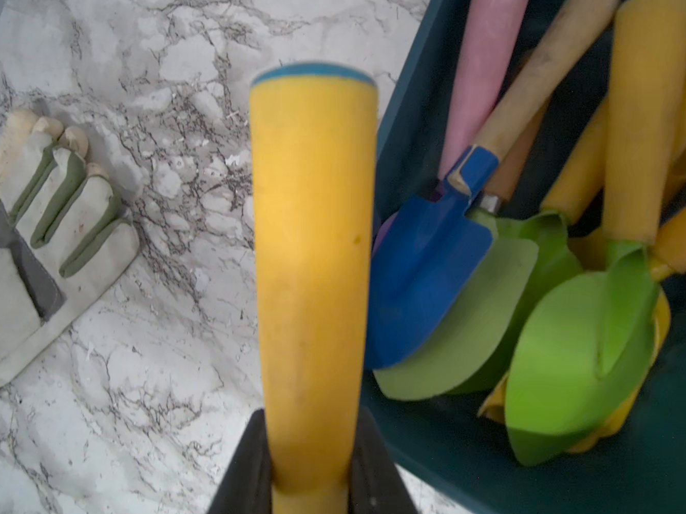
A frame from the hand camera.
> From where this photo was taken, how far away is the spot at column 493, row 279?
176 millimetres
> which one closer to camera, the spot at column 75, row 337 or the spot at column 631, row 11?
The spot at column 631, row 11
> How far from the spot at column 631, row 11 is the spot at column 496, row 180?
83 millimetres
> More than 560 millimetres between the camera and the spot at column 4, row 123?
No
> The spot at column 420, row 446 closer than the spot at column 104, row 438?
Yes
